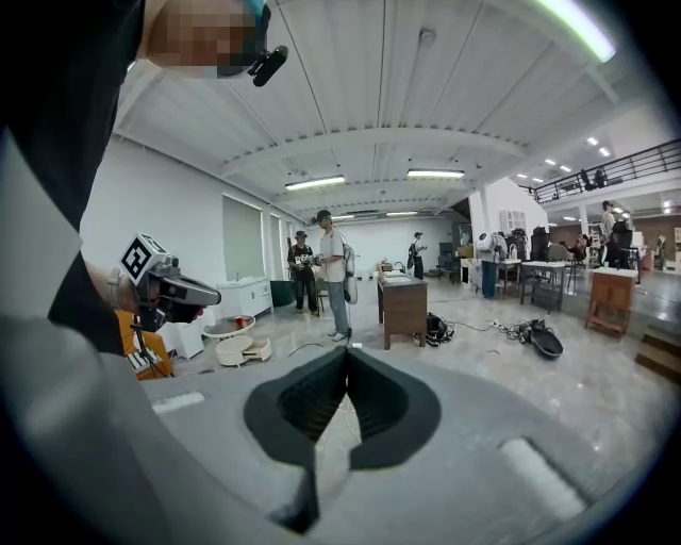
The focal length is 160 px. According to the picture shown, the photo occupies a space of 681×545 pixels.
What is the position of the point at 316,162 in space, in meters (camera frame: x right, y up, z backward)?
(-0.505, 1.918, -2.662)

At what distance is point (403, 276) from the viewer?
2.11 metres

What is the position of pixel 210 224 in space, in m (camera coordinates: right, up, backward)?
(-2.279, 0.710, -2.232)

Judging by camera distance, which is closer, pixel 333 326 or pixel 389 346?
pixel 389 346

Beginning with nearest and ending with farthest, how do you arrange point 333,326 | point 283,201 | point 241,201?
point 333,326 → point 241,201 → point 283,201

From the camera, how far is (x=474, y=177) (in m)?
3.14

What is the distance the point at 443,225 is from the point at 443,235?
37.6 centimetres

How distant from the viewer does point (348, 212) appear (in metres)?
5.02

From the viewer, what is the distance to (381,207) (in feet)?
16.11

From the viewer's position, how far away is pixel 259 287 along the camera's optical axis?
2.90 metres

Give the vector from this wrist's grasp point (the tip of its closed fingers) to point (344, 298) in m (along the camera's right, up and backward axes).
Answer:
(0.013, -0.369, -1.926)

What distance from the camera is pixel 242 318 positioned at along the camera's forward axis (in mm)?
1632

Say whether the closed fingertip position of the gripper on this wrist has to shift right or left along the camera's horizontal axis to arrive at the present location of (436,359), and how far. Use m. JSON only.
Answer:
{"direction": "right", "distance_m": 0.963}

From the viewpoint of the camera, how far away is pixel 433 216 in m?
5.00

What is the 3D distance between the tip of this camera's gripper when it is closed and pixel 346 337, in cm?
218.9

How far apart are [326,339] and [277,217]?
3.98 meters

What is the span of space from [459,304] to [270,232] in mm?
4817

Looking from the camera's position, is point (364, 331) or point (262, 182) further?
point (262, 182)

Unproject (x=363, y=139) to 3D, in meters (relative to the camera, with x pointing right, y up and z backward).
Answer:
(0.272, 1.748, -1.892)

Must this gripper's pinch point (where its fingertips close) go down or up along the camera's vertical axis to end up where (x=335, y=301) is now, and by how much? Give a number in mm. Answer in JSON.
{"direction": "down", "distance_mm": 401}

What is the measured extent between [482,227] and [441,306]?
282.0 cm

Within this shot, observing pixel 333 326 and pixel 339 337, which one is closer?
pixel 339 337

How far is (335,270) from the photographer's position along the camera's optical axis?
1920 mm

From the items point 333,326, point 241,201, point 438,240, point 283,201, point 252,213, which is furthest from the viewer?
point 438,240

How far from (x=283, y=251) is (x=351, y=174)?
307.6cm

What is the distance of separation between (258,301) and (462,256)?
5654mm

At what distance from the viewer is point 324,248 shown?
6.433 ft
